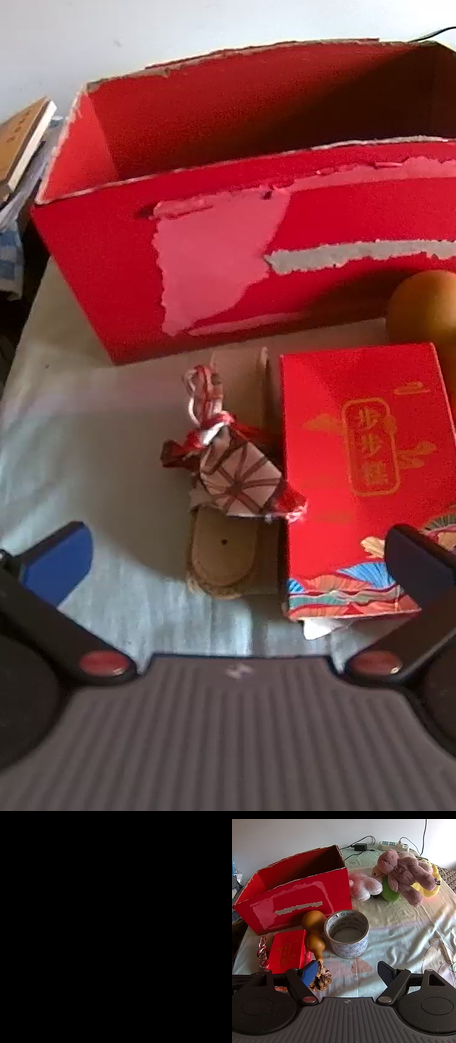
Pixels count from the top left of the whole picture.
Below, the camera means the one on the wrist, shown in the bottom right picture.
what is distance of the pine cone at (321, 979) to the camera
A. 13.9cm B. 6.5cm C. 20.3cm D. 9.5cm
C
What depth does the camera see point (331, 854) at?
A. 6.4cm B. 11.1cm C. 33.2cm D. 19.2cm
C
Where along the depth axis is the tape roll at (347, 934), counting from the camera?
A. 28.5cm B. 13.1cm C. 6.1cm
A
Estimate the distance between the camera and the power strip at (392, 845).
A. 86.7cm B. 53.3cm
B
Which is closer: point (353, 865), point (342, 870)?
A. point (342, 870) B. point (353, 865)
A
